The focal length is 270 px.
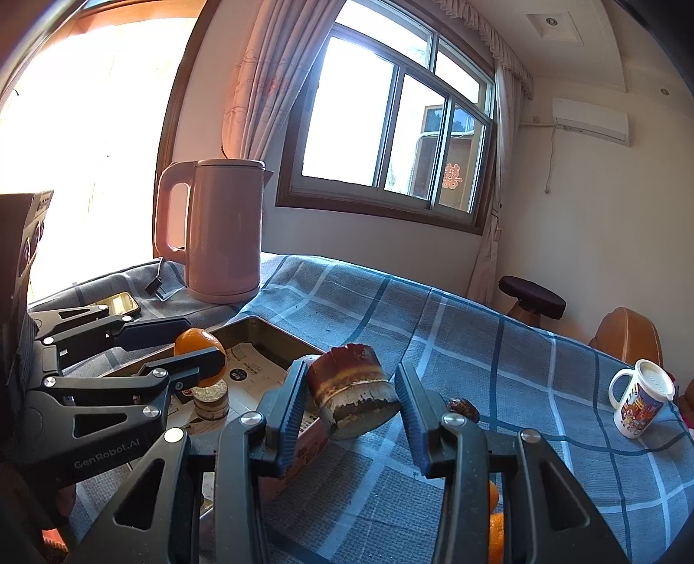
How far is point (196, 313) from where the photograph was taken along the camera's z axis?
33.7 cm

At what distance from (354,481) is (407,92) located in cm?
186.2

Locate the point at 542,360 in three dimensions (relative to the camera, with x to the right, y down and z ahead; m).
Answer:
(0.299, 0.095, 0.328)

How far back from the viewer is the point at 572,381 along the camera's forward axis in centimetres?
29.5

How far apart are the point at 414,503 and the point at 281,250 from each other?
46.40 inches

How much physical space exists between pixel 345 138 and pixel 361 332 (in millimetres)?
1250

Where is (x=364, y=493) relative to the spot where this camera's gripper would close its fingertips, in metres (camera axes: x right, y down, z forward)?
(0.010, 0.108, 0.031)

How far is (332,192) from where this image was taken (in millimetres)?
1294

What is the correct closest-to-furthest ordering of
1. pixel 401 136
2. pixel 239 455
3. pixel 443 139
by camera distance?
1. pixel 239 455
2. pixel 401 136
3. pixel 443 139

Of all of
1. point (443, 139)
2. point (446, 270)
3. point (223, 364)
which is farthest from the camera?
point (446, 270)

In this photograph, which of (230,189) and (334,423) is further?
(230,189)

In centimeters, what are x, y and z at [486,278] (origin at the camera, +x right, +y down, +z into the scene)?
(122.5, -18.1, 216.9)

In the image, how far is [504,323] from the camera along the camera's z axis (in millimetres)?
376

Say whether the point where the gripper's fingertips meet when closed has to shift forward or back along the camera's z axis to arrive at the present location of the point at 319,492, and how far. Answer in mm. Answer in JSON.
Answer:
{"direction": "forward", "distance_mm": 27}

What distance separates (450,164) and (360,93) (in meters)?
0.975

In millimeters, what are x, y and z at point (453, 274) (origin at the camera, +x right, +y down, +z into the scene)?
(865, -206, 2116)

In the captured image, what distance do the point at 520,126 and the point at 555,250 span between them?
127.4cm

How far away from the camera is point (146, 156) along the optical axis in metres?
0.711

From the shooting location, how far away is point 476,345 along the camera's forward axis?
1.188 feet

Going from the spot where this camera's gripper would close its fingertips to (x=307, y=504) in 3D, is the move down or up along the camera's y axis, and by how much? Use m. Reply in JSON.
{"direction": "down", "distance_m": 0.108}

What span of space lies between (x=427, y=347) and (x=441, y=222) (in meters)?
1.644

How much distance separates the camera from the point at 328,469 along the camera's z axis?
178 mm

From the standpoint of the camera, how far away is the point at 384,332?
1.253 feet

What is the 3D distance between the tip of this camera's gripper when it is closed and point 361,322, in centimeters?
26.9

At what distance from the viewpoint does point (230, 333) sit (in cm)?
26.6

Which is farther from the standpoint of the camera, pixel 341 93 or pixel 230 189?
pixel 341 93

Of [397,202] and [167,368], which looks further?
[397,202]
